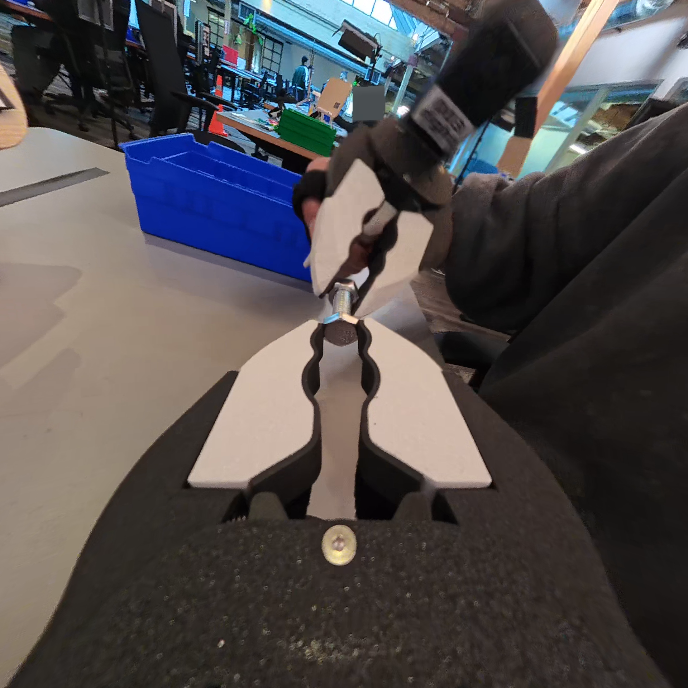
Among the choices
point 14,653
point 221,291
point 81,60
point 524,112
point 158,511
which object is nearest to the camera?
point 158,511

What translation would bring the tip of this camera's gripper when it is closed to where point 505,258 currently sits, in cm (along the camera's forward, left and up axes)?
(22.3, -20.6, 9.8)

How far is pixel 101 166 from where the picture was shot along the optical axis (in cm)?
51.8

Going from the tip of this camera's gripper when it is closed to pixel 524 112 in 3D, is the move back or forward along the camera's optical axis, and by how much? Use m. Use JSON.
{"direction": "forward", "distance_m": 1.835}

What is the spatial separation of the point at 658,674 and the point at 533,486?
0.027m

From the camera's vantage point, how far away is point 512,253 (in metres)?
0.362

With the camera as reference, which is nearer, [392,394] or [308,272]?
[392,394]

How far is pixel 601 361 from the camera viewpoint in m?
0.264

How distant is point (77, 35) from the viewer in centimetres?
229.8

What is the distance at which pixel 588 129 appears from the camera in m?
4.242

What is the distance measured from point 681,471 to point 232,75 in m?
6.629

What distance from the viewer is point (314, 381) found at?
4.06 inches

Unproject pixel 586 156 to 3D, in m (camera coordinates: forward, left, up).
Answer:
(0.325, -0.272, 0.212)

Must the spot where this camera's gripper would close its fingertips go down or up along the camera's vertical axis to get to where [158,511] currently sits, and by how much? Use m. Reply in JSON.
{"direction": "down", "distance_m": 0.043}

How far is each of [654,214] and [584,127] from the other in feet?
19.435

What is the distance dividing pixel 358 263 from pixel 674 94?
5.434 meters

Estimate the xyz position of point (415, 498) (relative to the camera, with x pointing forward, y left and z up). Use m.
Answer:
(0.059, -0.015, -0.031)

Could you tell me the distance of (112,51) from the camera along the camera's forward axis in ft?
8.144

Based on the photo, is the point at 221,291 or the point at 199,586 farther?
the point at 221,291

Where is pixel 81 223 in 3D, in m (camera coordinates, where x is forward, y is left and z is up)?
(0.368, 0.335, 0.153)

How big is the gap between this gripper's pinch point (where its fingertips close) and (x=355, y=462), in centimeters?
15.1

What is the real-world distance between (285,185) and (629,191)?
1.586ft

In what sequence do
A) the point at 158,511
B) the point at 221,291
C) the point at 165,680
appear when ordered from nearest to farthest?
the point at 165,680 < the point at 158,511 < the point at 221,291

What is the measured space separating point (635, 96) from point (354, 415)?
19.416 feet

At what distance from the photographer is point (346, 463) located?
0.795 ft

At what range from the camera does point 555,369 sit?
29.8 cm

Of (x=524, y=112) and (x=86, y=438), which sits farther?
(x=524, y=112)
